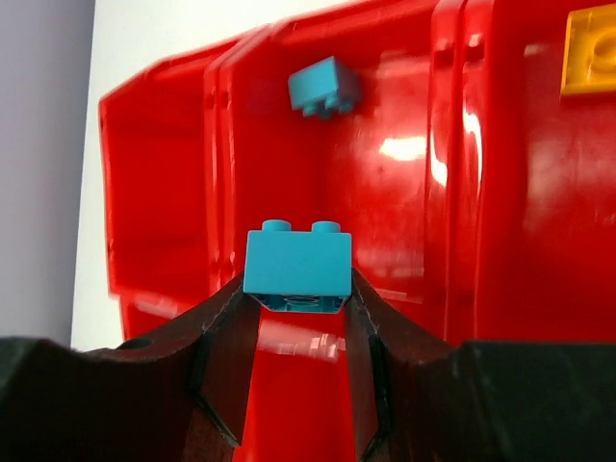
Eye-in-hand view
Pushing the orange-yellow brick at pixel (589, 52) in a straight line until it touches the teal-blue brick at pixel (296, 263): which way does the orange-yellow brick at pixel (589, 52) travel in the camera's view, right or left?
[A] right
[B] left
[B] left
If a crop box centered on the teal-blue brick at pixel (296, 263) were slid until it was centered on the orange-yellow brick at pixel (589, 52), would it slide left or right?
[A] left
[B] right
[B] right
